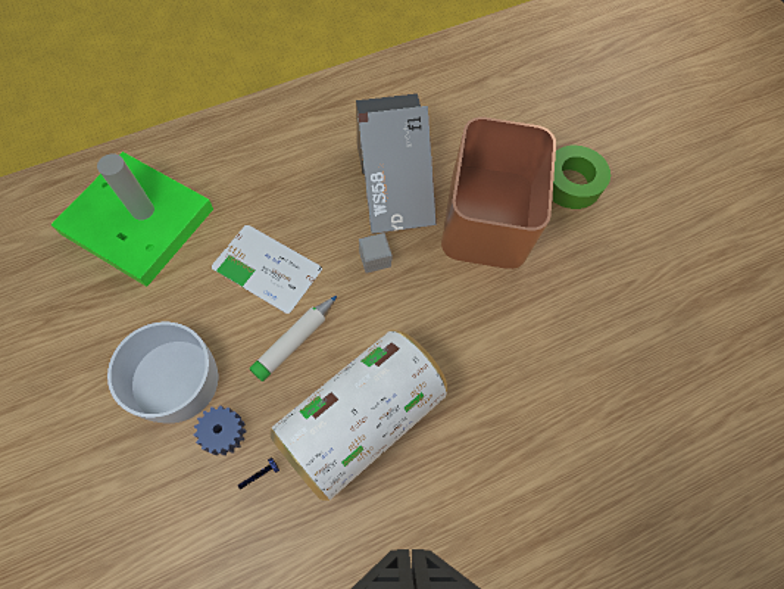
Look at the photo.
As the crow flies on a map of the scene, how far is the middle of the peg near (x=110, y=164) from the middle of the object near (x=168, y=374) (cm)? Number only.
16.1
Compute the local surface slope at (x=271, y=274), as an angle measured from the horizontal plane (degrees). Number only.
0
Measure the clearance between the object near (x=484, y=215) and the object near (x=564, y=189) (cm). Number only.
0.9
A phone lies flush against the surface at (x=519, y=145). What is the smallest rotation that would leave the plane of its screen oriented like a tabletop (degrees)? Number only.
90
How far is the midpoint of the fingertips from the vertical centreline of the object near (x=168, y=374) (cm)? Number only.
20.7
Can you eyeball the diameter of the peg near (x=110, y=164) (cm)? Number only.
2.1
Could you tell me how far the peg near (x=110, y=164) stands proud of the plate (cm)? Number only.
6.1
